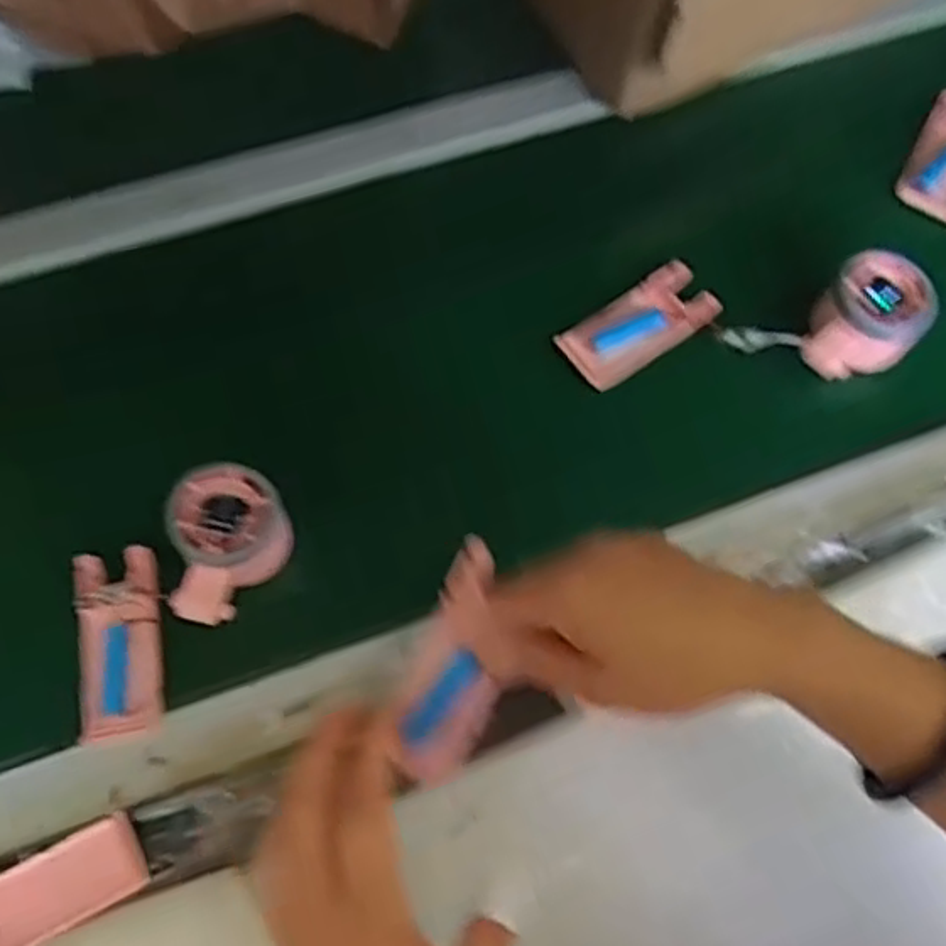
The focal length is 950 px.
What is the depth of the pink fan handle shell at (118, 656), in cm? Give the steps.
Endpoints: (127, 547), (135, 733)
Real span ≈ 10.3 cm
Apparent span = √((135 - 127)² + (733 - 547)²) = 186 px
Depth = focal length · real span / apparent span = 950 · 10.3 / 186 = 52.6 cm
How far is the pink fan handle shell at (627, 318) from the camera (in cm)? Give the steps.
Endpoints: (582, 377), (711, 292)
Real span ≈ 10.0 cm
Apparent span = √((711 - 582)² + (377 - 292)²) = 154 px
Depth = focal length · real span / apparent span = 950 · 10.0 / 154 = 61.7 cm
